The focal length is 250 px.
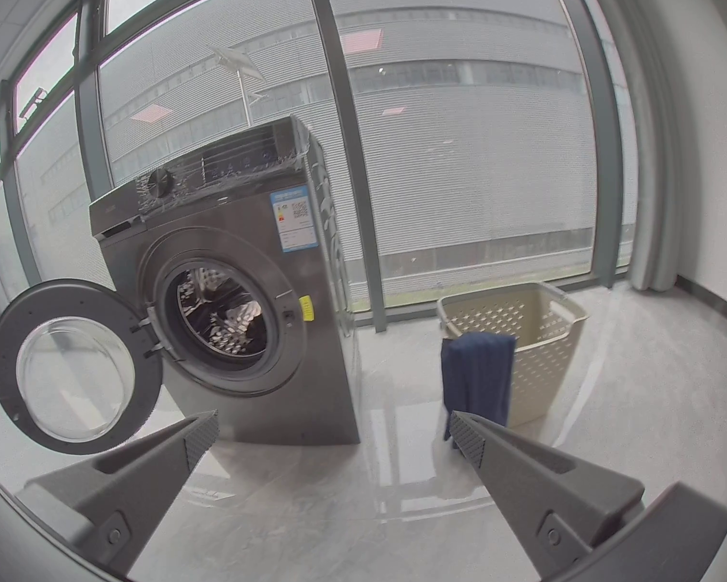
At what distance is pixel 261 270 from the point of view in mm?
458

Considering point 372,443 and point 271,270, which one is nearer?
point 271,270

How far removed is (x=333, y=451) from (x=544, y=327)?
74.6 centimetres

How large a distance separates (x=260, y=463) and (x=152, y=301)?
56.0cm

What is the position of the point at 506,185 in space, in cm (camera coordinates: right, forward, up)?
(78.6, 121.2, 55.7)

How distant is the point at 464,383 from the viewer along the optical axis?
50.0 cm

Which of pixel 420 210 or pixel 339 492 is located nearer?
pixel 339 492

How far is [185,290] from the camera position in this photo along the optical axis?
548 mm

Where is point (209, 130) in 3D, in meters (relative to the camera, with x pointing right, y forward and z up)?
(-0.752, 0.968, 0.821)

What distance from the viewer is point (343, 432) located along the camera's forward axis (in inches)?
25.46

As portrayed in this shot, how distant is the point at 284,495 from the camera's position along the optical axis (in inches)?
20.71

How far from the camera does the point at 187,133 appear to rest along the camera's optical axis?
0.961m

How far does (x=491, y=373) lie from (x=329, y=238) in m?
0.434

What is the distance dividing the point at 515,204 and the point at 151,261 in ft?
5.271

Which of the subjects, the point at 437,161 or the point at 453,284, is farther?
the point at 453,284

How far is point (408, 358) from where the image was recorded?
105.0 cm

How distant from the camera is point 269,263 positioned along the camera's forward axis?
0.449 metres
